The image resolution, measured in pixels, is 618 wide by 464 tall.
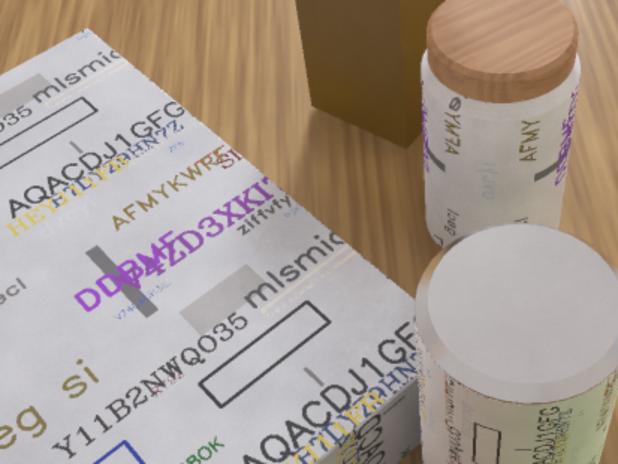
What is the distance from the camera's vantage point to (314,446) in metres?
0.33

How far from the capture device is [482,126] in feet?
1.19

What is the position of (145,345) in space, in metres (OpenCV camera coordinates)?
(-0.063, 0.044, 0.367)

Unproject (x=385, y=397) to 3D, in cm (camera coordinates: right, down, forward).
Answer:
(2.8, 6.0, 33.9)

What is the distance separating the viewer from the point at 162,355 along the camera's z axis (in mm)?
363

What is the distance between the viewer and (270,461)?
0.33 meters

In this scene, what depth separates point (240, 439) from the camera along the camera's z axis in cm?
33.6

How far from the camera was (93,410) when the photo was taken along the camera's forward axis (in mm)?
351

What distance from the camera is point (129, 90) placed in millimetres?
464

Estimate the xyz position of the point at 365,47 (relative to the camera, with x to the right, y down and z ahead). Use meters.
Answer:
(0.028, -0.090, 0.453)

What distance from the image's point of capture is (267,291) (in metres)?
0.38

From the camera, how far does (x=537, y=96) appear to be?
1.157 feet

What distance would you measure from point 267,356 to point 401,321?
53 millimetres
